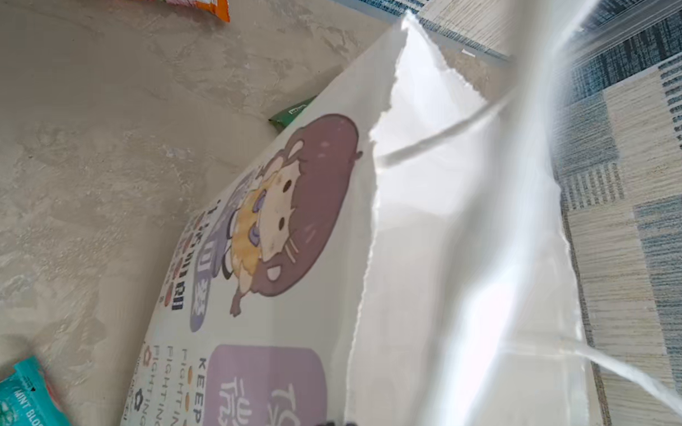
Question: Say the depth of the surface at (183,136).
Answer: about 14.3in

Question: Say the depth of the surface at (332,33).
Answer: about 20.0in

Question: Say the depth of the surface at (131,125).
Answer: about 13.4in

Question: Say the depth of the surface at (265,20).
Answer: about 17.8in

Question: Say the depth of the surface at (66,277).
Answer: about 11.3in

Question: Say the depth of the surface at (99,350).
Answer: about 11.3in

